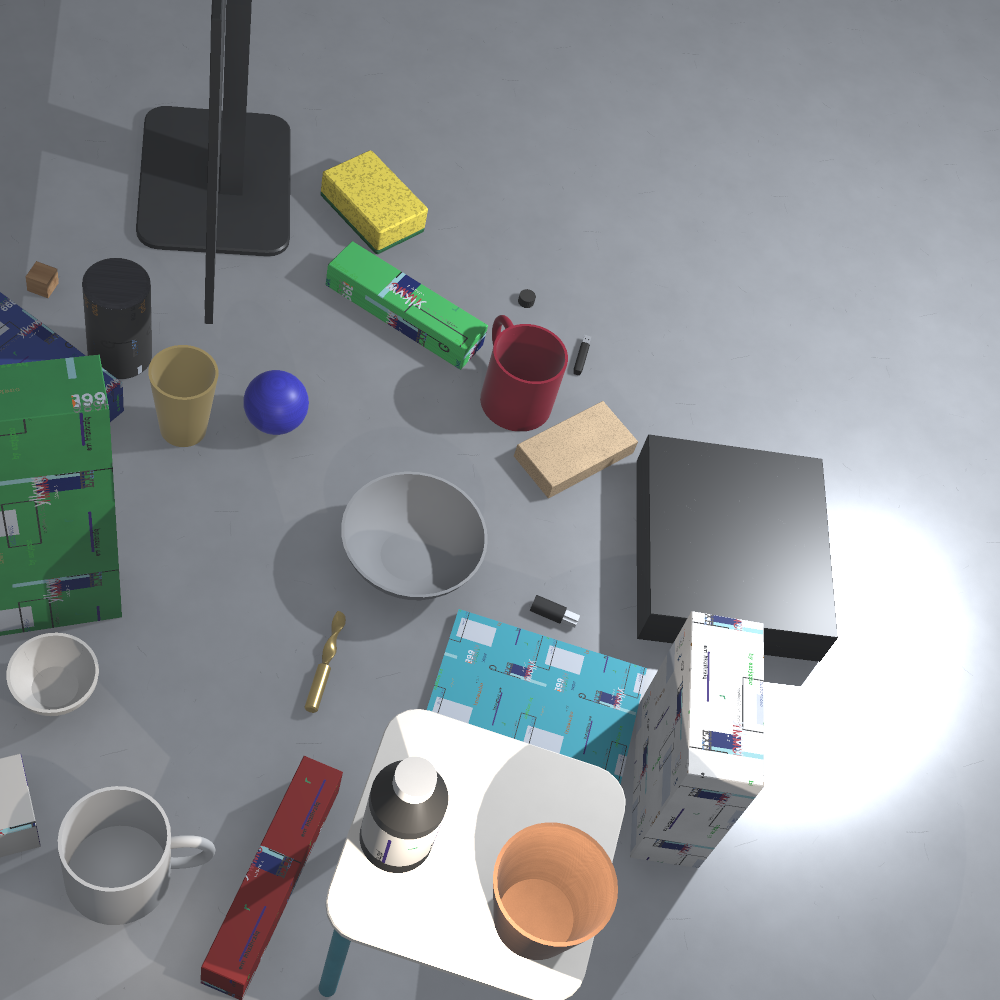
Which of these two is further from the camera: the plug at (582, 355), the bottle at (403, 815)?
The plug
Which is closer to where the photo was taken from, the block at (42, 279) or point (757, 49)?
The block at (42, 279)
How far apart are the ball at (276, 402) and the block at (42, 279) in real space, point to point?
0.30 metres
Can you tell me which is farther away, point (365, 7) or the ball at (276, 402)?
Point (365, 7)
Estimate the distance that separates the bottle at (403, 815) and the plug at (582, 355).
0.76 metres
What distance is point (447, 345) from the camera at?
1.68 metres
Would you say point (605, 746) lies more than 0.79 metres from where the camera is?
Yes
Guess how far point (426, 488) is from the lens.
1.56 metres
